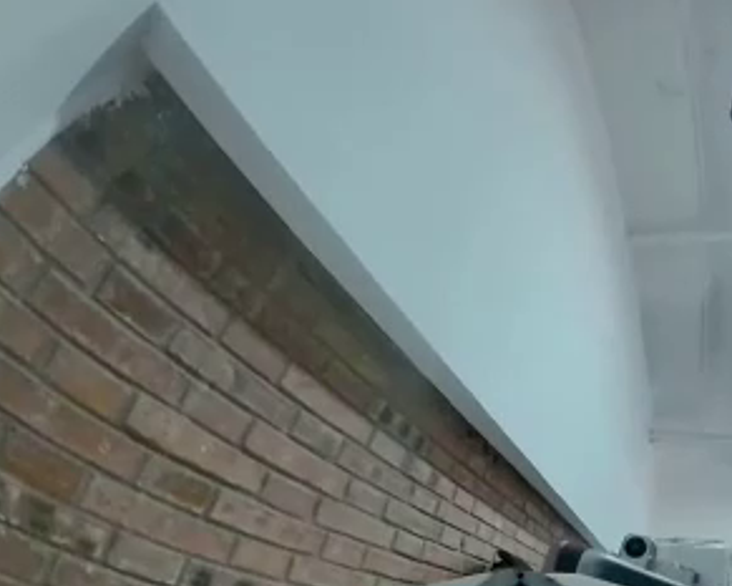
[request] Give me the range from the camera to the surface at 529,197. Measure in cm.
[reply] 104
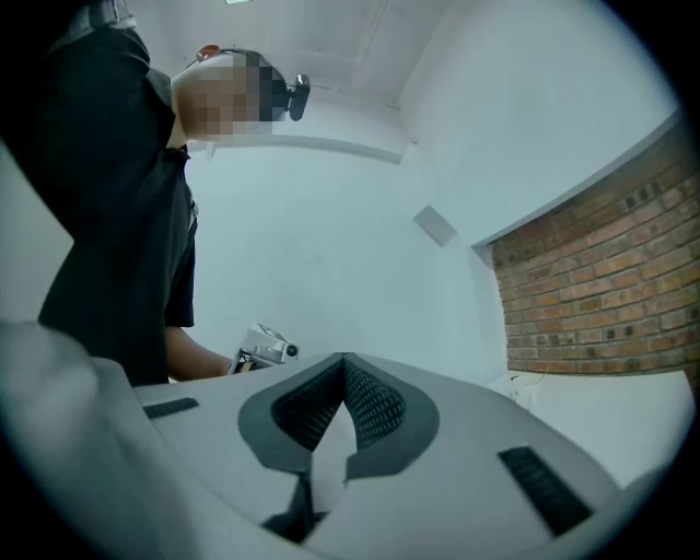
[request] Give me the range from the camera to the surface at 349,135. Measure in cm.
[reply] 97
